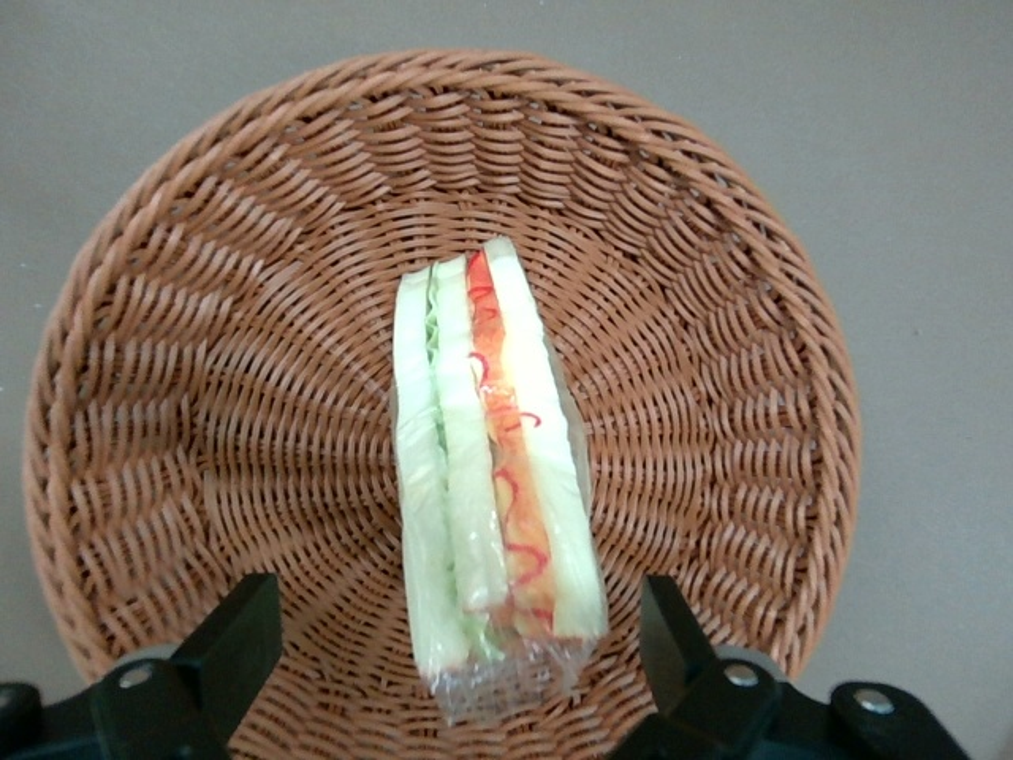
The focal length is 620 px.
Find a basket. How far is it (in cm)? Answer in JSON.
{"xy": [209, 444], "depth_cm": 25.1}
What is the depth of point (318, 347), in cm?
25.2
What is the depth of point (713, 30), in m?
0.273
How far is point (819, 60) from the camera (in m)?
0.277
